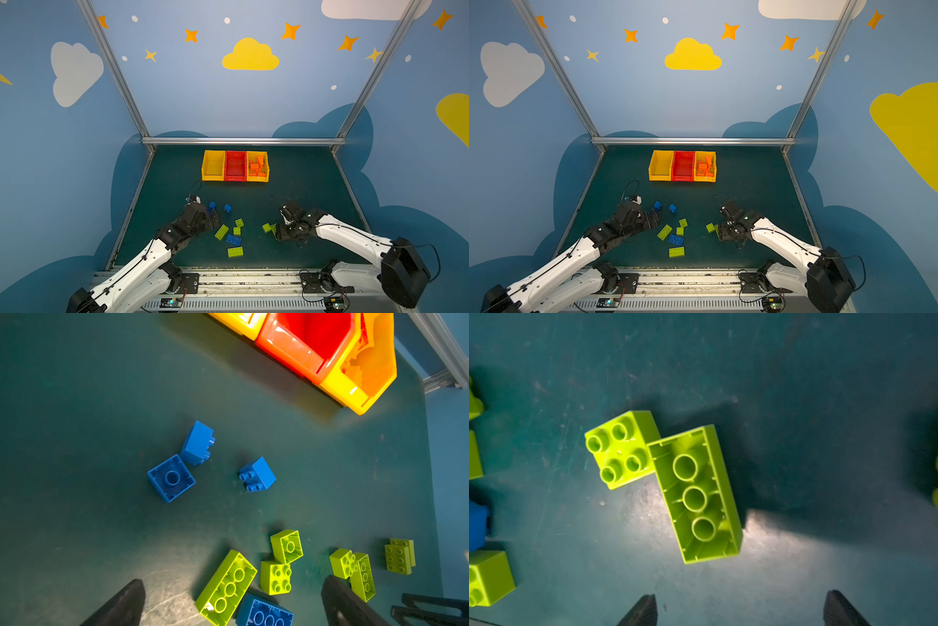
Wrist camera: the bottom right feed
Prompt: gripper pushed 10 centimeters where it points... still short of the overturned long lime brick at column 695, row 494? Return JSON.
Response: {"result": false}

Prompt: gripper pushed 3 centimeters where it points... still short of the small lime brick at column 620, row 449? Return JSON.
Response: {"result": true}

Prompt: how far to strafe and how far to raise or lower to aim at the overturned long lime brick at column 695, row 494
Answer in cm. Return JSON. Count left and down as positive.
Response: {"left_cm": 2, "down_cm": -2}

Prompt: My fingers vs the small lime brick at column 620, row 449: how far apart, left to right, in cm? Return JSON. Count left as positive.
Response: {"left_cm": 6}

